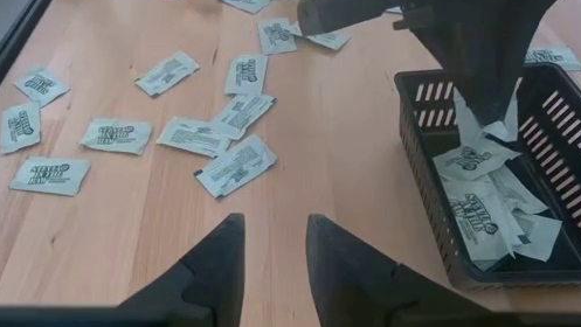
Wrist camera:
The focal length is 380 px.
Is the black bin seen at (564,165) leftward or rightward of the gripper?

Compared with the jaws, the black bin seen at (564,165) is off to the right.

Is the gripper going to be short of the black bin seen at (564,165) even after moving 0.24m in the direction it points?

No.

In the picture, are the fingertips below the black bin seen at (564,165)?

Yes.

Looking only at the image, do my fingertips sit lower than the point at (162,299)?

No.

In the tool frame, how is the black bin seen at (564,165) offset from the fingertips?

The TCP reaches the black bin seen at (564,165) after a tool-frame translation of 0.207m to the right, 0.025m down and 0.142m forward.

